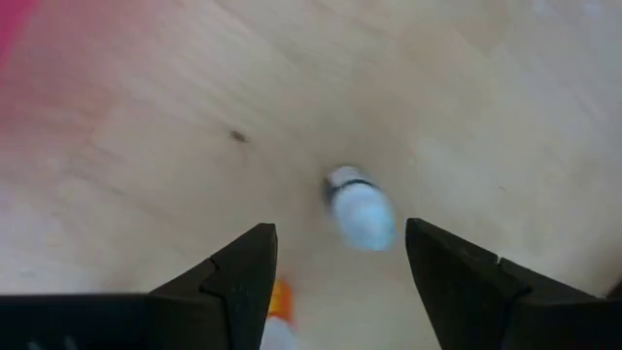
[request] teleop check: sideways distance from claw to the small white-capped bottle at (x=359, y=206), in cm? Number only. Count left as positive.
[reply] -0.7
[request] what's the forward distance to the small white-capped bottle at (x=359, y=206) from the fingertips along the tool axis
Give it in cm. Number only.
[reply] 1.0
